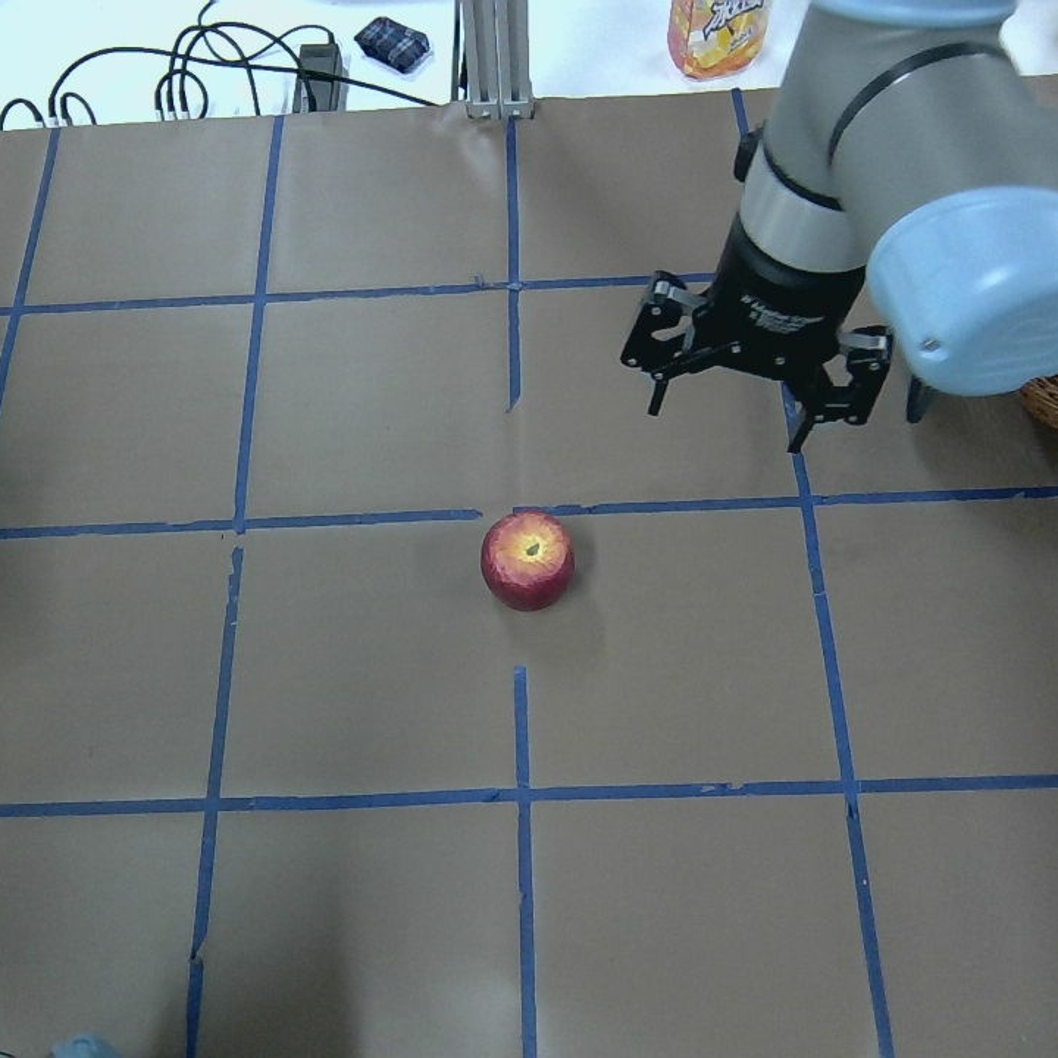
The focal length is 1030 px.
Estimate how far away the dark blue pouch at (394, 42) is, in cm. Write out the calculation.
Edge pixels: (364, 24), (425, 61)
Actual size ≈ 8.8 cm
Size in pixels = √((425 - 364)² + (61 - 24)²) = 71 px
Distance = focal length × actual size / size in pixels = 1030 × 8.8 / 71 = 127.7 cm
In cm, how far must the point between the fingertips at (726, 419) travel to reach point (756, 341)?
12.4
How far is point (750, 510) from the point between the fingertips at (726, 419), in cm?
21.9
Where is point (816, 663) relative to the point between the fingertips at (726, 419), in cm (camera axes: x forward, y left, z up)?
14.9, -10.5, -17.8
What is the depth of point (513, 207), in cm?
102.1
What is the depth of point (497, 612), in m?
0.845
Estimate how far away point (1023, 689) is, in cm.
79.9
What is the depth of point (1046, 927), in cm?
72.9
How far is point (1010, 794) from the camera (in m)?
0.768
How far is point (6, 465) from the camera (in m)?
0.937
